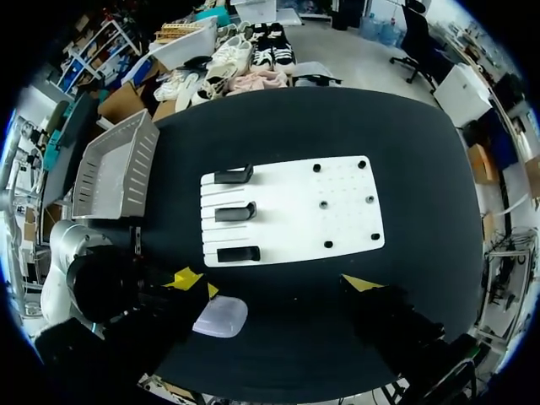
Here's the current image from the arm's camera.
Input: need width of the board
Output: Maybe 15.8 centimeters.
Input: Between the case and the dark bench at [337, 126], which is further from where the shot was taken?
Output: The dark bench, by depth.
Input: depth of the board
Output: I'd estimate 27.3 centimeters.
